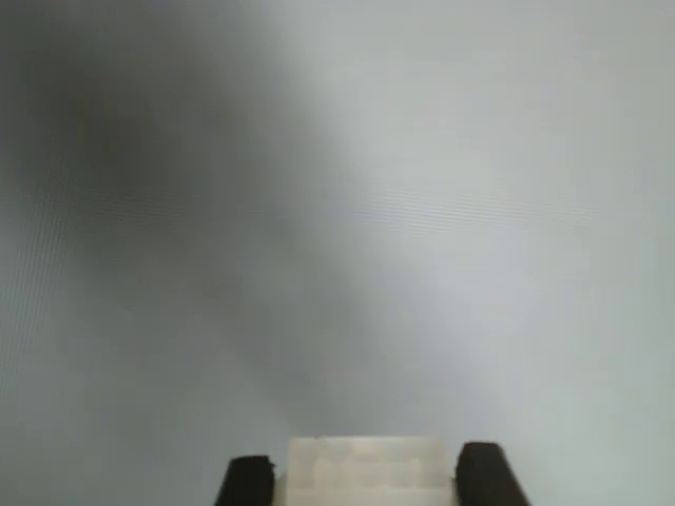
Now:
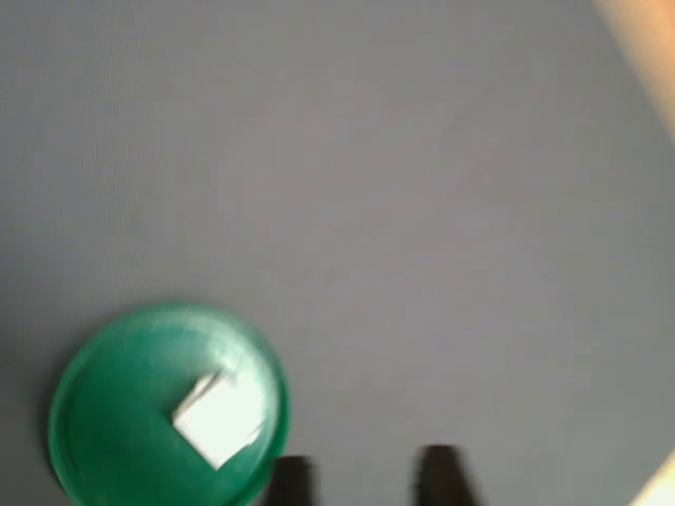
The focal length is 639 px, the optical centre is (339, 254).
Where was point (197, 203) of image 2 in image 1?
[113, 466]
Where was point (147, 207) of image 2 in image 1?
[45, 467]
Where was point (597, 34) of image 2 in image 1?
out of view
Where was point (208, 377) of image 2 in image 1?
out of view
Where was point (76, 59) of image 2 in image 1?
out of view
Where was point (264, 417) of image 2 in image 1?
out of view
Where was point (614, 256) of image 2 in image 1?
out of view
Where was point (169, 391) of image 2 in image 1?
out of view
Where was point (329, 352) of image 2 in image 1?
out of view
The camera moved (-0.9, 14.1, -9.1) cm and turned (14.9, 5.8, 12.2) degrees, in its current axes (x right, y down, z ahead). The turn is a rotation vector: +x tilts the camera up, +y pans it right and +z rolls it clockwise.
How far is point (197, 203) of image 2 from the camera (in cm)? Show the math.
In image 1: (113, 466)
Lens distortion: small
With the camera's turn undone = (113, 466) rotated by (-14.9, -5.8, -12.2) degrees = (77, 749)
Disparity in y = 749 - 203 = 546 px
Pixels from centre = 749 - 254 = 495 px
Depth = (focal length * move down - pixels from centre * move ahead) / disparity = (639 * 14.1 - 495 * (-9.1)) / 546 = (9009.9 - (-4504.5)) / 546 = 13514.4 / 546 = 24.8 cm
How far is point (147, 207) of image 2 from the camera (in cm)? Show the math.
In image 1: (45, 467)
Lens distortion: small
With the camera's turn undone = (45, 467) rotated by (-14.9, -5.8, -12.2) degrees = (-7, 775)
Disparity in y = 775 - 207 = 568 px
Pixels from centre = 775 - 254 = 521 px
Depth = (focal length * move down - pixels from centre * move ahead) / disparity = (639 * 14.1 - 521 * (-9.1)) / 568 = (9009.9 - (-4741.1)) / 568 = 13751 / 568 = 24.2 cm
